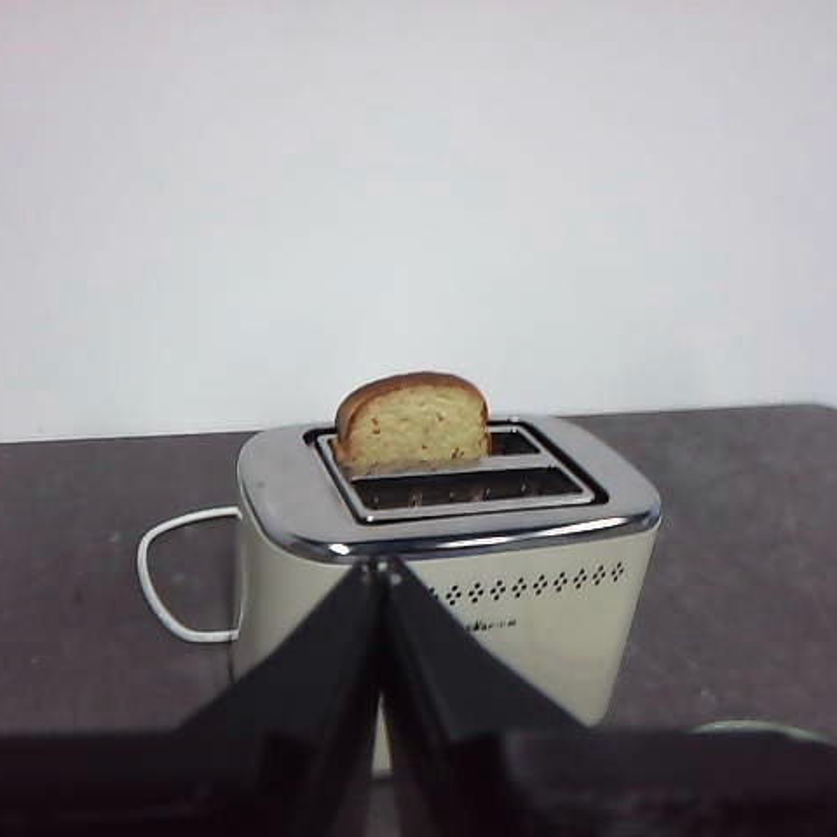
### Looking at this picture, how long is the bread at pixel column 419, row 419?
3.8 inches

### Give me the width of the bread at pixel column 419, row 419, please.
2.3 inches

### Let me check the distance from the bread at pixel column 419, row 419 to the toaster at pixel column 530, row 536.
4.3 inches

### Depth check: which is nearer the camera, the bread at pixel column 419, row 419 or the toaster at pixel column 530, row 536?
the toaster

